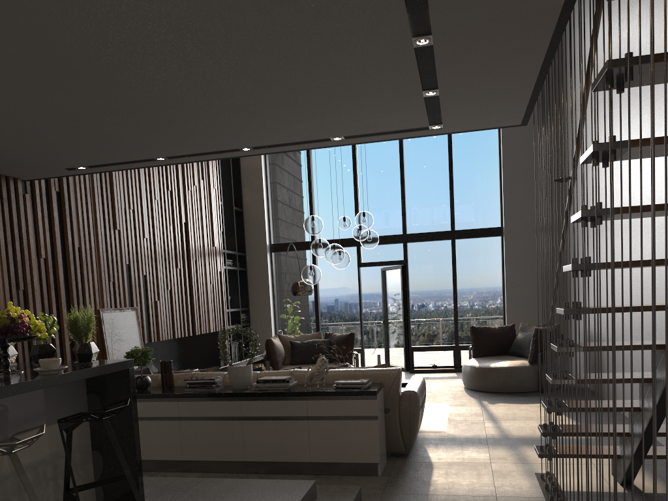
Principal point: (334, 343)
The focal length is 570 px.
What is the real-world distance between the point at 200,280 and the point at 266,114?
512 centimetres

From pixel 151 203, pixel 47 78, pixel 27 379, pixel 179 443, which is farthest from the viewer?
pixel 151 203

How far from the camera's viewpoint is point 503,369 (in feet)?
25.8

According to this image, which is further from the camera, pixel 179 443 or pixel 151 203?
pixel 151 203

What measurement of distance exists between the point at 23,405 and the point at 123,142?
2158mm

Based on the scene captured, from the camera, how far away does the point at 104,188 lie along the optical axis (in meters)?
6.29

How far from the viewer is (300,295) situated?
8.04 m

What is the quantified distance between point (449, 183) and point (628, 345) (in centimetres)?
761

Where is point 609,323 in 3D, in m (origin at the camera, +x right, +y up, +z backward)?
(3.27, 0.23, -6.77)

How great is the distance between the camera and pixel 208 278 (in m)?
8.81

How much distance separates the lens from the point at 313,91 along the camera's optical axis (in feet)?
10.8

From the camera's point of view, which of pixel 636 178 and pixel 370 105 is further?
pixel 636 178

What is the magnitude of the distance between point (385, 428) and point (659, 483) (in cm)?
210

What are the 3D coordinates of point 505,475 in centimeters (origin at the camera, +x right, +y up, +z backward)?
(133, -103, -444)

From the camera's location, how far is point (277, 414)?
4.72 m

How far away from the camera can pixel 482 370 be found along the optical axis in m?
8.03

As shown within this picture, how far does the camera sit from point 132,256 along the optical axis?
677cm

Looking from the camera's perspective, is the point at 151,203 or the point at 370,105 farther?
the point at 151,203

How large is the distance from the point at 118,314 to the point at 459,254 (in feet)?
20.3

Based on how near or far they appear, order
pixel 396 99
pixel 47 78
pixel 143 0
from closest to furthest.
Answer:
pixel 143 0, pixel 47 78, pixel 396 99

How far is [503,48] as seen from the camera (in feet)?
9.37

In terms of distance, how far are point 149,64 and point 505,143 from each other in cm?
806

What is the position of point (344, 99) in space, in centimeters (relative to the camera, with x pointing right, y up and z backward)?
(7, 148, -347)
